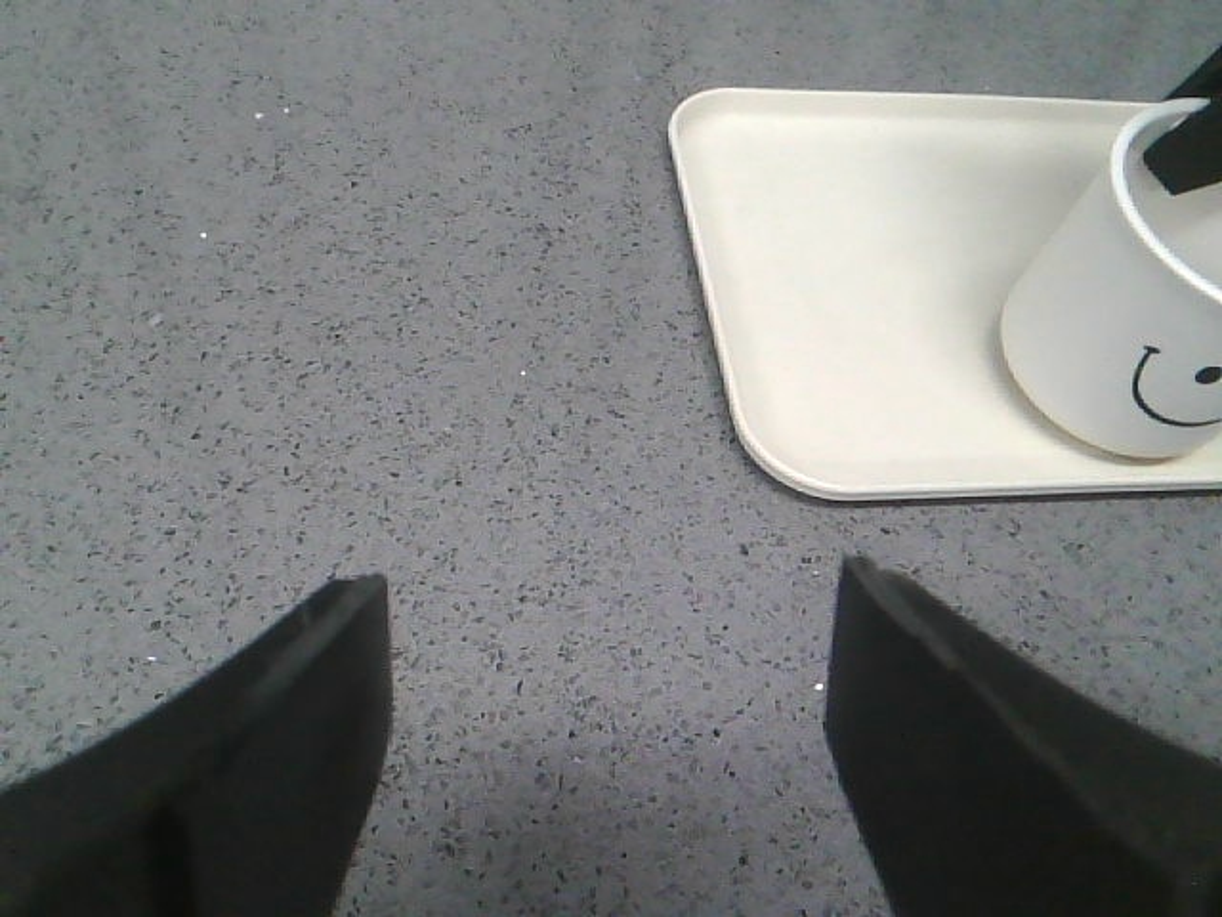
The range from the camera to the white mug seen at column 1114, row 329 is 29.8 centimetres.
